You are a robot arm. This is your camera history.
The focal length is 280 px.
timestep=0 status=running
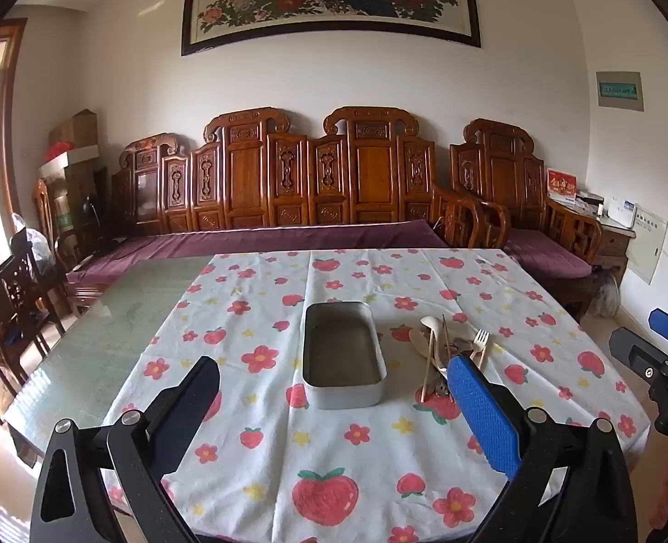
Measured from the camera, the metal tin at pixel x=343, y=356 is 0.49 meters away.
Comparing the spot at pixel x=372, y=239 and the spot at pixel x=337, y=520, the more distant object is the spot at pixel x=372, y=239.
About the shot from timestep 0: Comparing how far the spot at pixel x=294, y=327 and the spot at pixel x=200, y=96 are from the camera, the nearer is the spot at pixel x=294, y=327.
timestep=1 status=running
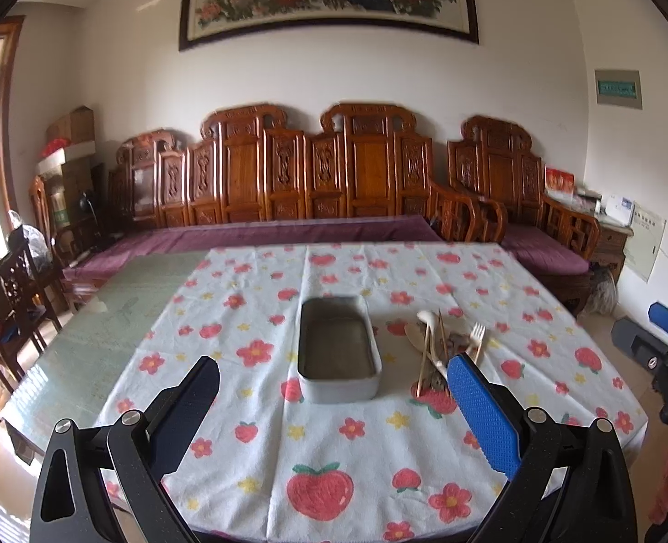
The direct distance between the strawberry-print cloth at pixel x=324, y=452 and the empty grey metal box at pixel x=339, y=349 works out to 0.20 meters.
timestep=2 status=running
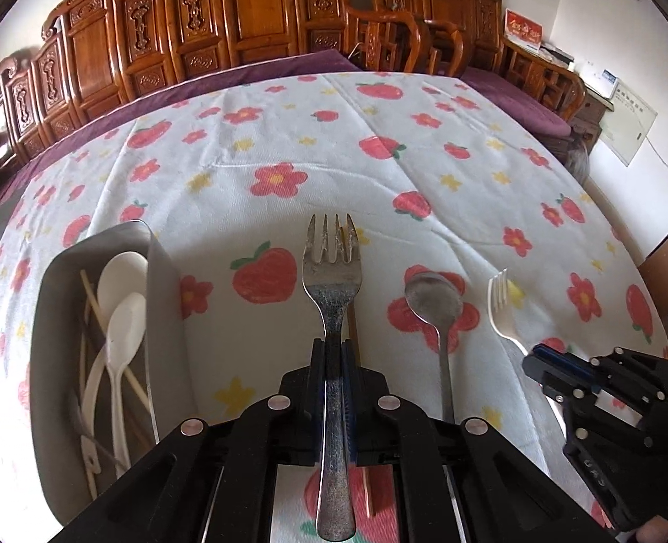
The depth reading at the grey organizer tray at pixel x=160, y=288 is 0.15 meters.
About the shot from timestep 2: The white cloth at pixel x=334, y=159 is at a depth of 0.28 meters.
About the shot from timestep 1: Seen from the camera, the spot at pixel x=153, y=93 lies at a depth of 1.26 meters.
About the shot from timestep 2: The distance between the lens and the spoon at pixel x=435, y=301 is 0.19 meters.
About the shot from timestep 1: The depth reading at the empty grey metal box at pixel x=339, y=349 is 0.49 meters.
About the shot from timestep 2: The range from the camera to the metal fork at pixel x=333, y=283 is 0.14 meters.
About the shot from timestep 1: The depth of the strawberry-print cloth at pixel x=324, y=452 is 0.31 meters.
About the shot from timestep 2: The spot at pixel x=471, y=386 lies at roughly 0.16 meters from the camera.
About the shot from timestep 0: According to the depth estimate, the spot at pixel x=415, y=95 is 1.33 meters from the camera.
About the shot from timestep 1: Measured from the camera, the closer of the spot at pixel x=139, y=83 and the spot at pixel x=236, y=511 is the spot at pixel x=236, y=511.
